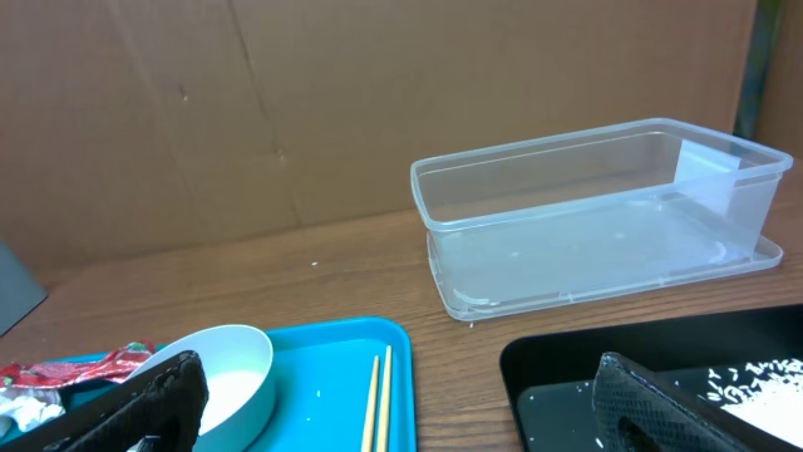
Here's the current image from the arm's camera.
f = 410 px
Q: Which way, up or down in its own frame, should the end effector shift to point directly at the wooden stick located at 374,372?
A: Down.
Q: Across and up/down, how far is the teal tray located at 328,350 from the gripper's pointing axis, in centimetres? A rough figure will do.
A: 7 cm left, then 19 cm down.
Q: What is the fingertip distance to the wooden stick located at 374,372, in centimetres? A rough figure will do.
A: 25 cm.
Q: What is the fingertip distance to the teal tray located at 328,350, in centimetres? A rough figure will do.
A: 30 cm.
